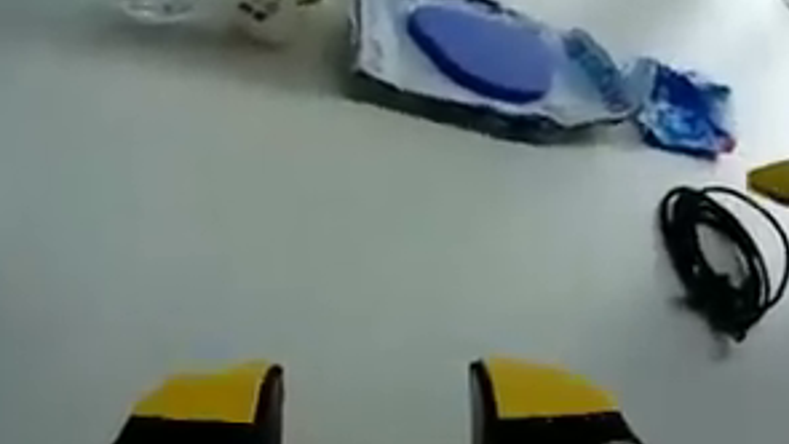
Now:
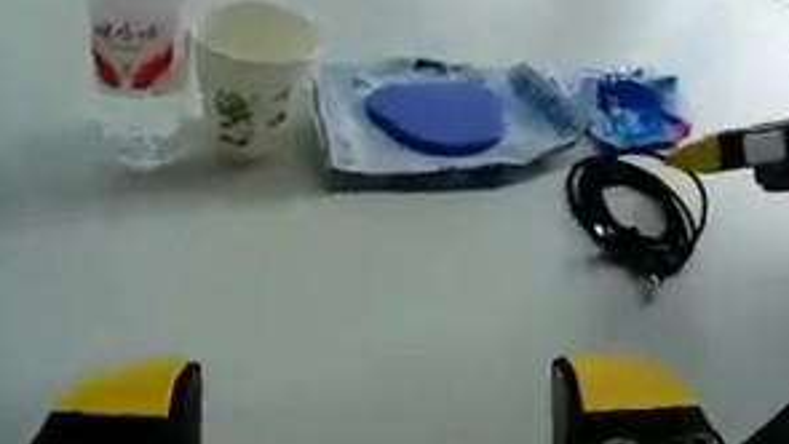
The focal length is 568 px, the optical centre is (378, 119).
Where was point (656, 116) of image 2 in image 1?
[703, 122]
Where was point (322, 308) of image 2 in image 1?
[313, 223]
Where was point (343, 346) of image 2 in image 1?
[328, 273]
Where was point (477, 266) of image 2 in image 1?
[499, 221]
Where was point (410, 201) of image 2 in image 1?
[439, 132]
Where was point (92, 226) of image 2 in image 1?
[68, 68]
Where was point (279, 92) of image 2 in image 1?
out of view
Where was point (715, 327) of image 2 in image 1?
[729, 357]
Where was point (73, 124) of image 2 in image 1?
out of view
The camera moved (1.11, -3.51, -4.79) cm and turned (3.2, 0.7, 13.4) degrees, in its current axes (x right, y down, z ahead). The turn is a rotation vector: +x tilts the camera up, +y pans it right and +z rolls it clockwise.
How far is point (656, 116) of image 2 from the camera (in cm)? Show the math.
Same point in image 1: (703, 122)
Lens distortion: too large to triangulate
Depth ≈ 48.1 cm
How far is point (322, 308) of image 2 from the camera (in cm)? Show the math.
Same point in image 1: (313, 223)
Lens distortion: too large to triangulate
Depth ≈ 28.1 cm
